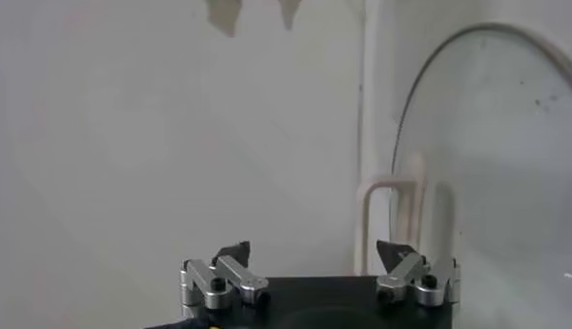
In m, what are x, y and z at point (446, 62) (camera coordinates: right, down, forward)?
(0.130, -0.083, 0.254)

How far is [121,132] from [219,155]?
199 mm

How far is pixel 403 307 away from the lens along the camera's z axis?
5.77 inches

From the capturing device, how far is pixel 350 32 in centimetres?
58.9

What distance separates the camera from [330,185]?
0.627 meters

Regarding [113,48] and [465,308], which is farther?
[113,48]

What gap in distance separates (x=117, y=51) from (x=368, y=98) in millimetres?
479

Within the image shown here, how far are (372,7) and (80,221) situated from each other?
0.697 m

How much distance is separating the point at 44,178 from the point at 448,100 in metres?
0.750

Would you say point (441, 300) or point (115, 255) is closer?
point (441, 300)

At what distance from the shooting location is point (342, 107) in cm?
60.7

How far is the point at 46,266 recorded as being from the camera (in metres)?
0.682

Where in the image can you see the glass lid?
[497, 165]

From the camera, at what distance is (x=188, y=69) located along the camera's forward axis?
0.612 meters

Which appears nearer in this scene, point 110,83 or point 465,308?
point 465,308

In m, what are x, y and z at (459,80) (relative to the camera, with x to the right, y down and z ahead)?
(0.130, -0.063, 0.235)

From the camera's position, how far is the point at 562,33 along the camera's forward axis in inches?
5.66

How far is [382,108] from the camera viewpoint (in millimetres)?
446
